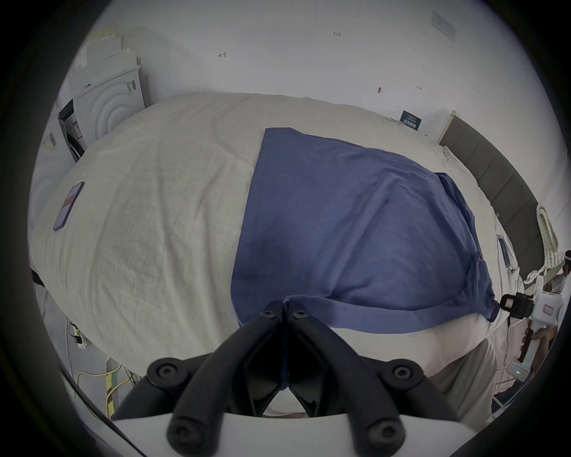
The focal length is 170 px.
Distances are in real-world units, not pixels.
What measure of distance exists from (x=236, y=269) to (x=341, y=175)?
26.9 cm

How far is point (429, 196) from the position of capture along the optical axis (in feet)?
1.075

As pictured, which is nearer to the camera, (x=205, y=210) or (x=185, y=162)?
(x=205, y=210)

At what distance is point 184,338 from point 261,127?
0.489 meters

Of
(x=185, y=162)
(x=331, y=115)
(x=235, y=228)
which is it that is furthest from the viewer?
(x=331, y=115)

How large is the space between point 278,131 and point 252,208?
27.4 cm

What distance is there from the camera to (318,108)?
632 millimetres

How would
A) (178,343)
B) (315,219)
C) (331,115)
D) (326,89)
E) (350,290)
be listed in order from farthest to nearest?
(326,89), (331,115), (315,219), (350,290), (178,343)

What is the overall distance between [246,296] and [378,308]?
0.159 m

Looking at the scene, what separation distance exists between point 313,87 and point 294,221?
100.3 centimetres

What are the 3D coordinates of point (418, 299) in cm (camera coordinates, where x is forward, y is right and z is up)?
(19.1, 20.2, -10.8)

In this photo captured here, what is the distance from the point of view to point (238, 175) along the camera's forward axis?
28.5 centimetres

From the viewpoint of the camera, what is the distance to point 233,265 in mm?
195

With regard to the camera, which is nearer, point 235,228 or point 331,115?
point 235,228

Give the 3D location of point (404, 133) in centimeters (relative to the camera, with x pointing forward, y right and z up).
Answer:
(65.5, 62.6, 50.7)

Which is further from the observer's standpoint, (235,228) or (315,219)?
(315,219)

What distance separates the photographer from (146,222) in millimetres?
208

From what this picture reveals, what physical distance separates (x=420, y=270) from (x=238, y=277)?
0.932 ft

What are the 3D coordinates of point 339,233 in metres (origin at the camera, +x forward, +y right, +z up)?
(0.243, 0.079, -0.006)

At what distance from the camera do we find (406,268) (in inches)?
8.65

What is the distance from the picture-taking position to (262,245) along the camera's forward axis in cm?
21.5

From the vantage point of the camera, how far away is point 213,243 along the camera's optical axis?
208mm

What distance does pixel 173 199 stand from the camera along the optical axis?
23.9cm
